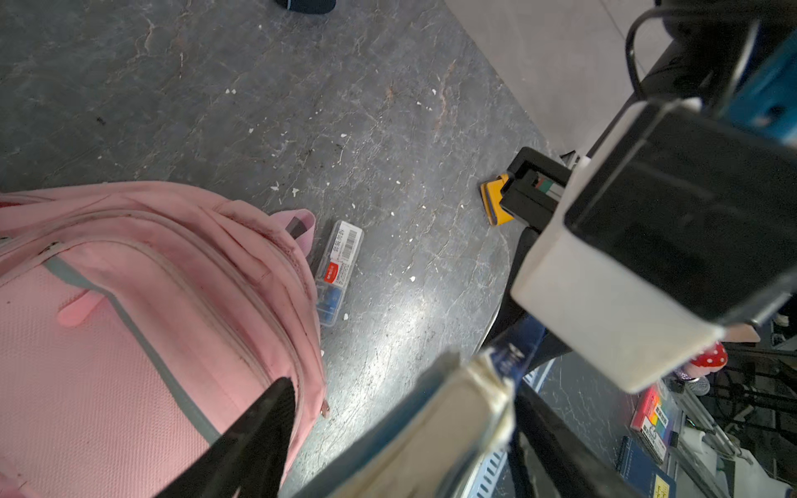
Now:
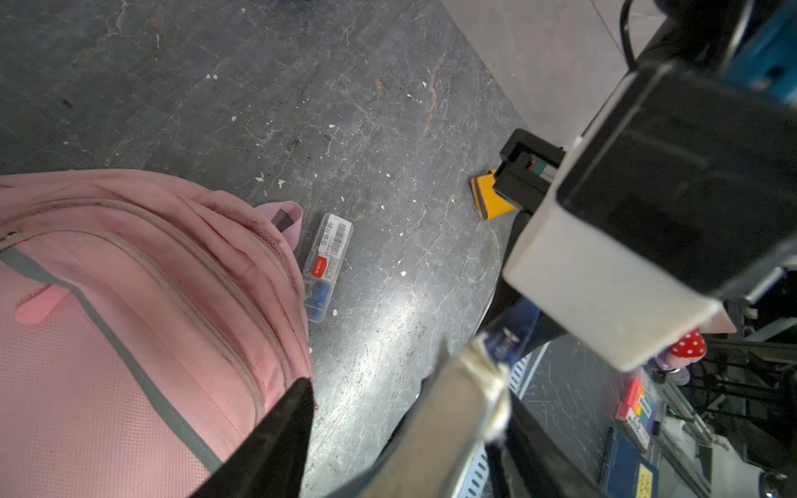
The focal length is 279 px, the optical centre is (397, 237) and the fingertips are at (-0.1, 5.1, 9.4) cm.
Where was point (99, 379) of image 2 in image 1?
[130, 378]
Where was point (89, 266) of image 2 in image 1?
[121, 273]
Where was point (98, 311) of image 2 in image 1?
[129, 315]
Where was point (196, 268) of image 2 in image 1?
[217, 275]
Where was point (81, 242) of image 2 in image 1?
[114, 251]
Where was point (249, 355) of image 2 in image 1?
[265, 357]
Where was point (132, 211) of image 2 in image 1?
[159, 222]
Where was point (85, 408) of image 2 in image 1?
[118, 404]
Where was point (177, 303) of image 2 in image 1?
[199, 308]
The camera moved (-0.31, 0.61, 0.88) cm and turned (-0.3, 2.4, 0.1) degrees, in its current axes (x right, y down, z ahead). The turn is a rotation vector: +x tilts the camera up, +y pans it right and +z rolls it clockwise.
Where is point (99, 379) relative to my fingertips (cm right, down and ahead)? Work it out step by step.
Same point in image 1: (130, 378)
Lens distortion: small
Without the rotation = (130, 378) rotated by (0.3, -2.4, -0.1) degrees = (108, 383)
Shift in x = 108 - 99 = 9 px, too small to triangulate
Depth ≈ 19.7 cm
Right of the camera ≈ -21.1 cm
Down from the camera ≈ 9.5 cm
From the fingertips = (right, down, depth) - fingertips = (-21.1, 9.5, 19.7) - (-0.1, 5.1, 9.4) = (-21.0, 4.4, 10.3) cm
Would the fingertips close on that exact spot? no
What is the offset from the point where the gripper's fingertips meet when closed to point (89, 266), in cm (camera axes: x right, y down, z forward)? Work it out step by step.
Same point in image 1: (121, 273)
Lens distortion: small
Without the rotation = (121, 273) rotated by (0.3, -2.4, -0.1) degrees = (97, 274)
Shift in x = 97 - 89 = 8 px, too small to triangulate
Depth ≈ 20.3 cm
Right of the camera ≈ -22.6 cm
Down from the camera ≈ 2.0 cm
From the fingertips = (right, down, depth) - fingertips = (-22.6, 2.0, 20.3) - (-0.1, 5.1, 9.4) = (-22.5, -3.1, 10.9) cm
Would the fingertips close on that exact spot? no
